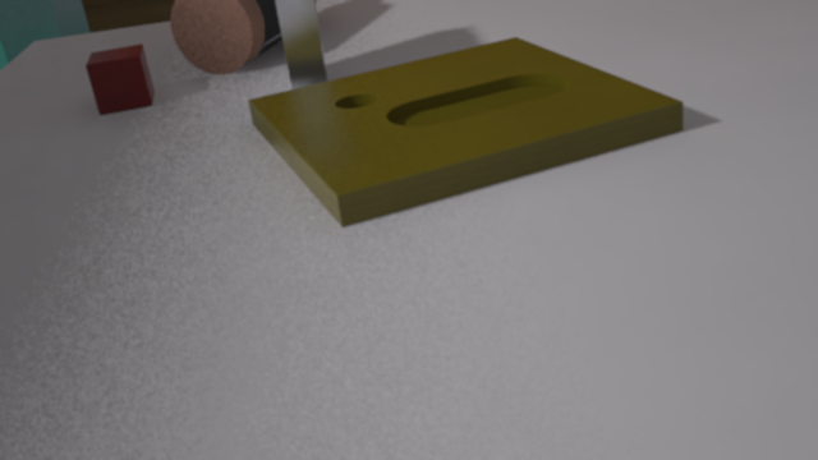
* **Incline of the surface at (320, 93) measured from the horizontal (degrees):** 0°
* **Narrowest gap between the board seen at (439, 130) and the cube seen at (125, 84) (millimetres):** 79 mm
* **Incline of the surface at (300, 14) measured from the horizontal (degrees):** 90°
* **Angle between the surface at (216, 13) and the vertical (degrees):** 0°
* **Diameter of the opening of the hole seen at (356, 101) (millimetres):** 19 mm
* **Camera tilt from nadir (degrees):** 65°
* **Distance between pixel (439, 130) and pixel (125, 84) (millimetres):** 200 mm
